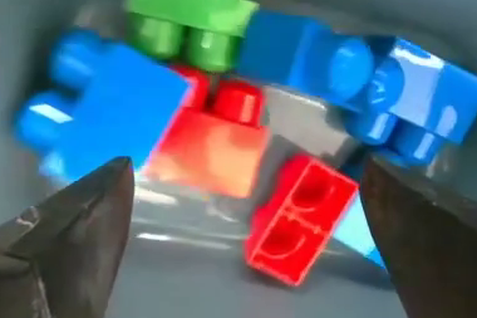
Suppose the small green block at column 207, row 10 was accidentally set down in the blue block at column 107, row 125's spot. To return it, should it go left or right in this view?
Right
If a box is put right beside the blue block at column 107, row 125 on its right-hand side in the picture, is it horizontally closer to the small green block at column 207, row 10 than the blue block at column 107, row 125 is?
Yes
